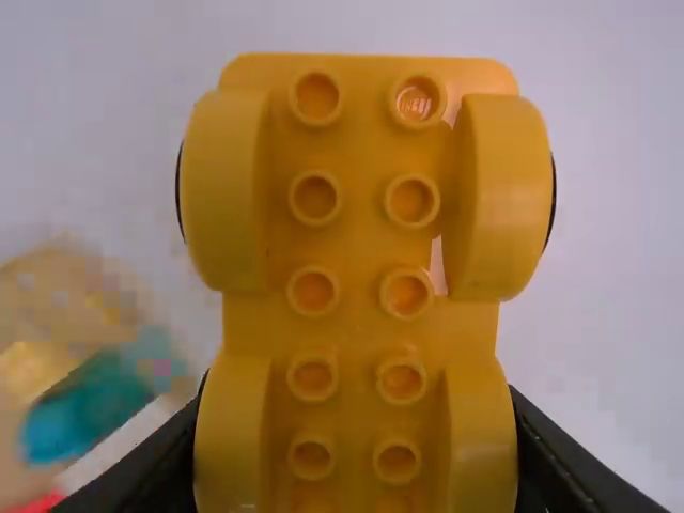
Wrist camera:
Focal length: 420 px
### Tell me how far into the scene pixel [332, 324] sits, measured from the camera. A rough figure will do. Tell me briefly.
Pixel [332, 324] sits about 76 mm away.

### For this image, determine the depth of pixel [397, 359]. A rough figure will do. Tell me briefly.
Depth: 74 mm.

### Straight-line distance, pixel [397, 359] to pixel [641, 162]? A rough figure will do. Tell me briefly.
221 mm or so.

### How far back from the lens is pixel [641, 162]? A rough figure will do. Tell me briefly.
Approximately 222 mm.

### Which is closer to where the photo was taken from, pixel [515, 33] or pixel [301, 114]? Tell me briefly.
Going with pixel [301, 114].

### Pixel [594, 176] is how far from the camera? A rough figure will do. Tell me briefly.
Somewhere near 225 mm.

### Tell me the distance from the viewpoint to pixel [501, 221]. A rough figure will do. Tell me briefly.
Pixel [501, 221] sits about 63 mm away.

